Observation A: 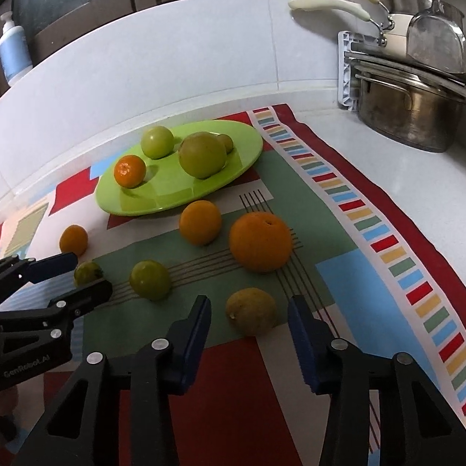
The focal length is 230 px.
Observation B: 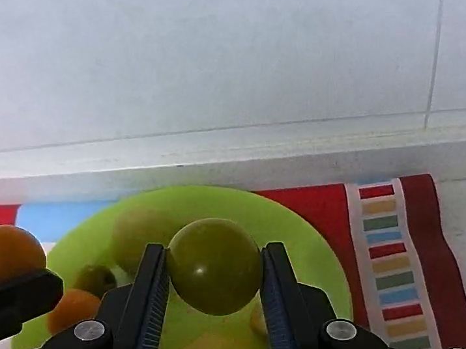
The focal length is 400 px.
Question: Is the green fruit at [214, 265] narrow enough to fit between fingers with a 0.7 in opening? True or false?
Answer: false

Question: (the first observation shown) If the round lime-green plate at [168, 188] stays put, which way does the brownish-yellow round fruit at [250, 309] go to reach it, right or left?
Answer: left

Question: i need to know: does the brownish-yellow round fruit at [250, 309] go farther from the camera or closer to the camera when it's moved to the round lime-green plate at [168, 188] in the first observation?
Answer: farther

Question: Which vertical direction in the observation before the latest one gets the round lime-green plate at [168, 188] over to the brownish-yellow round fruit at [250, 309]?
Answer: down

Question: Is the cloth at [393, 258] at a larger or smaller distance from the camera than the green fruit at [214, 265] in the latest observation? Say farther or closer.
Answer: farther

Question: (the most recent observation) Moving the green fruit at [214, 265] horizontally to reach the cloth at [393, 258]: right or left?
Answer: right

